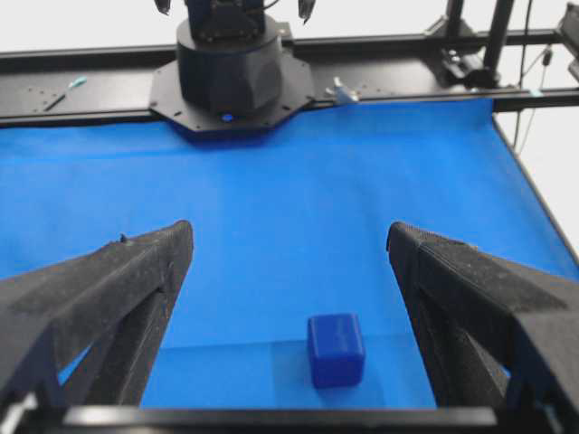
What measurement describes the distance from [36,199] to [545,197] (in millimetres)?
534

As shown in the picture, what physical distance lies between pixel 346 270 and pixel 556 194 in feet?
0.82

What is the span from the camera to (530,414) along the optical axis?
0.08m

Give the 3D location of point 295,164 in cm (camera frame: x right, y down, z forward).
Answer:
(1.8, -5.5, 64.3)

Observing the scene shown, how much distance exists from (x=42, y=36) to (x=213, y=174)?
44.6 centimetres

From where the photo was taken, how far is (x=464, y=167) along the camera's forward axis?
0.64 m

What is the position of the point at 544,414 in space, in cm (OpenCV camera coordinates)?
(3.9, 3.0, 8.4)

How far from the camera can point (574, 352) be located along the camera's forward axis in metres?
0.09

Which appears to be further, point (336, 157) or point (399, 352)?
point (336, 157)

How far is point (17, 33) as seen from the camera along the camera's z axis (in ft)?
2.91

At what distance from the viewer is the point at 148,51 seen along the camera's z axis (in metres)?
0.81

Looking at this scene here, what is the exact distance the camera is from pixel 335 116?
0.68 metres

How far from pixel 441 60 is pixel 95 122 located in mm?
477

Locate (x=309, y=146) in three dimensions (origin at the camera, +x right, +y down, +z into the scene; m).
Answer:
(0.035, -0.077, 0.666)

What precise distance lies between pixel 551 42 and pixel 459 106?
0.876ft

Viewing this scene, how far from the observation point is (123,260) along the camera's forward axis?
0.12 m

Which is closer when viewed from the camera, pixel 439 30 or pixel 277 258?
pixel 277 258

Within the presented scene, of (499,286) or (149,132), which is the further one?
(149,132)

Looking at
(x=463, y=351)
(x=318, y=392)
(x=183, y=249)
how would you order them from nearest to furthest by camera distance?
1. (x=463, y=351)
2. (x=183, y=249)
3. (x=318, y=392)

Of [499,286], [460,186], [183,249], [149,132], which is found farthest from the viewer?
[149,132]

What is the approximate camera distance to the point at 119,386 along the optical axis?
125mm

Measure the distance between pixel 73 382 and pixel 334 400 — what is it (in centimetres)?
34.3

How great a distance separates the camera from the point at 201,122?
2.169 ft
